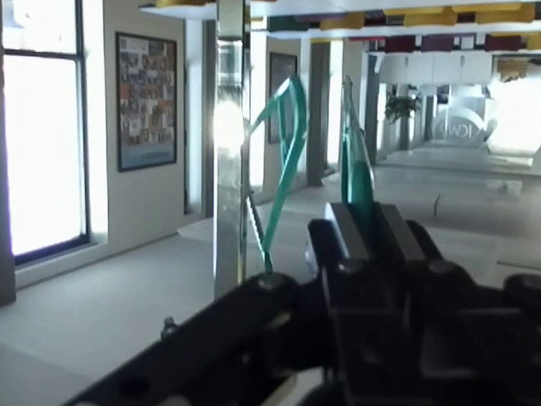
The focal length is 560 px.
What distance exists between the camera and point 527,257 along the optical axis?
496.4 cm

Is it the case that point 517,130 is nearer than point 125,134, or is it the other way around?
point 125,134

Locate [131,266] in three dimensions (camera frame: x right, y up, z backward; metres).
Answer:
(-1.214, -0.548, -4.861)

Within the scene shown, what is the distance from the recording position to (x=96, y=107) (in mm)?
4758

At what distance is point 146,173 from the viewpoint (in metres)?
5.312

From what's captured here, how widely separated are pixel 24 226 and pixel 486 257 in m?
3.885

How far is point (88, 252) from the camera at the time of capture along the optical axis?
4.831 m

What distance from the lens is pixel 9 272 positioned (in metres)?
3.959

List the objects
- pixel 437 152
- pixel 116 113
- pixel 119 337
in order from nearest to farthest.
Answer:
pixel 119 337, pixel 116 113, pixel 437 152

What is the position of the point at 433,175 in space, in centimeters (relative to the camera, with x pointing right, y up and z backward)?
(209.6, 35.8, -723.9)

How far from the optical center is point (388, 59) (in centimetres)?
651.0

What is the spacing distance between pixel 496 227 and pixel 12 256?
441.5cm

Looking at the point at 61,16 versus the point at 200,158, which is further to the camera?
the point at 200,158

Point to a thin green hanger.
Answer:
(359, 185)

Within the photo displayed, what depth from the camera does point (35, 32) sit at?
168.36 inches

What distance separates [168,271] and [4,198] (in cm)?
149.0

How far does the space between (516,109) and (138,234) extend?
184.85 inches

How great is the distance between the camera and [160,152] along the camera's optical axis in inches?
213.68
